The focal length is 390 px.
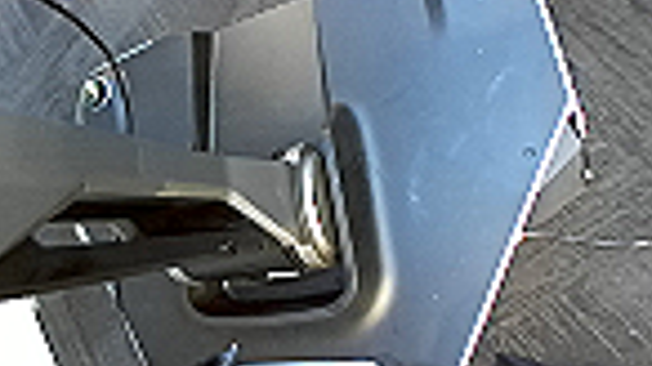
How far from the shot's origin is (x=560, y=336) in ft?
2.14

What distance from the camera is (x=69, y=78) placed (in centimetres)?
102.6

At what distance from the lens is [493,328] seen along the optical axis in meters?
0.69

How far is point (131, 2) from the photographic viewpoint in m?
0.98

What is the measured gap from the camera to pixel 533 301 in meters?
0.67

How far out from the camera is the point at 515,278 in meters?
0.68

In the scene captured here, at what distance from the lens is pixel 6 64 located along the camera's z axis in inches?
43.63

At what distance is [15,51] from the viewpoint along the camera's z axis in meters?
1.10

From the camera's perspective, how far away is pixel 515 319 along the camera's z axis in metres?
0.68
